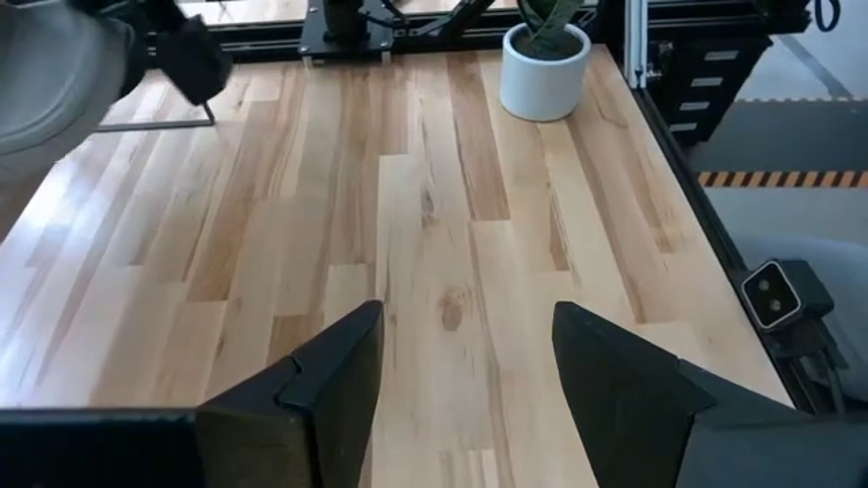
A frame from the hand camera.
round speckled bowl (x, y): Not found
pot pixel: x=545, y=68
